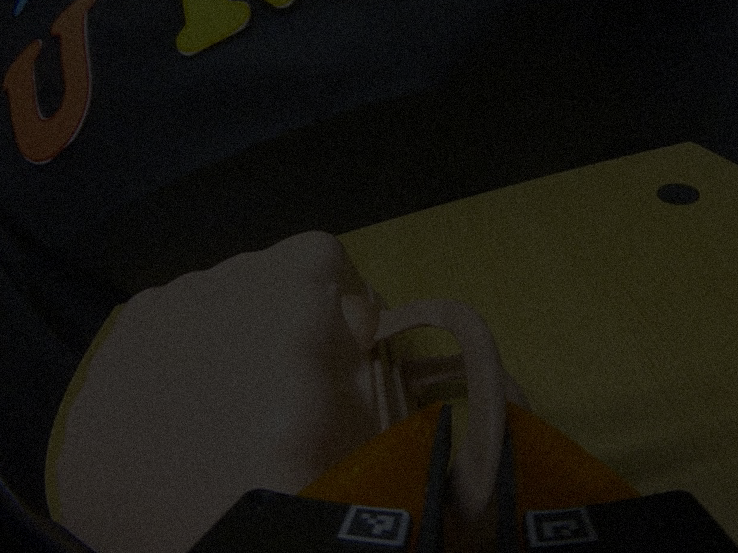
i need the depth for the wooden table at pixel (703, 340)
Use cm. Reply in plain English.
The depth is 17.8 centimeters.
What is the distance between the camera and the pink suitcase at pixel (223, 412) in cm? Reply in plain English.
Roughly 12.6 centimeters.
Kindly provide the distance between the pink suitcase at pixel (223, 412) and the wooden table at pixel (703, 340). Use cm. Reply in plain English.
Approximately 27.8 centimeters.
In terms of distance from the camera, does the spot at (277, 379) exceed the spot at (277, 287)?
nope
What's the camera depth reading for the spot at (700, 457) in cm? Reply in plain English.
Looks like 12.5 centimeters.
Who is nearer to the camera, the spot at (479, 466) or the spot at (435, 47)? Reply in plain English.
The spot at (479, 466) is closest.
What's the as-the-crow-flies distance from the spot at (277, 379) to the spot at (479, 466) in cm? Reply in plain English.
Roughly 7.3 centimeters in a straight line.
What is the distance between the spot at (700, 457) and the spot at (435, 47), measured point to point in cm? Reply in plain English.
Estimated: 43.8 centimeters.
